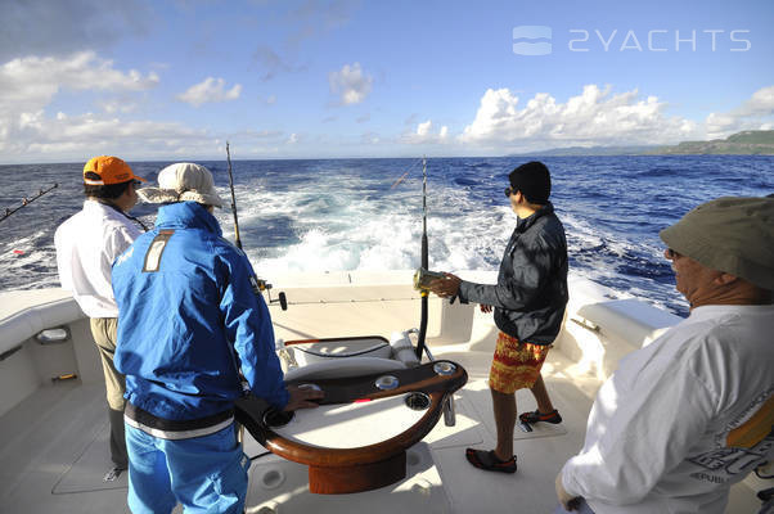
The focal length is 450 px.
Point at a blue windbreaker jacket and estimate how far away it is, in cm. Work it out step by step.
Position in the image: (190, 320)
Edge pixels: (165, 207), (214, 413)
Size in the image = sqrt((214 - 165)^2 + (413 - 207)^2) = 212 px
True size: about 73.6 cm
Distance from the camera = focal length * true size / size in the image = 450 * 73.6 / 212 = 156.2 cm
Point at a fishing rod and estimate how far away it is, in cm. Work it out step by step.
Position in the image: (424, 265)
Edge pixels: (419, 360), (424, 159)
Size in the image = sqrt((424 - 419)^2 + (360 - 159)^2) = 201 px
True size: about 121.6 cm
Distance from the camera = focal length * true size / size in the image = 450 * 121.6 / 201 = 272.2 cm
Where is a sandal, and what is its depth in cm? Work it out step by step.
Position in the image: (490, 460)
Edge pixels: (466, 454), (514, 468)
Size in the image = sqrt((514 - 466)^2 + (468 - 454)^2) = 50 px
True size: about 28.3 cm
Distance from the camera = focal length * true size / size in the image = 450 * 28.3 / 50 = 254.7 cm
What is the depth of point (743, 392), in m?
1.085
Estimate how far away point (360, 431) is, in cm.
166.8
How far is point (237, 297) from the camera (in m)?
1.543
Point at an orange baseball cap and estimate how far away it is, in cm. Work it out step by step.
Position in the image: (108, 171)
Edge pixels: (84, 170), (144, 179)
Size in the image = sqrt((144 - 84)^2 + (179 - 170)^2) = 61 px
True size: about 29.4 cm
Distance from the camera = focal length * true size / size in the image = 450 * 29.4 / 61 = 216.9 cm
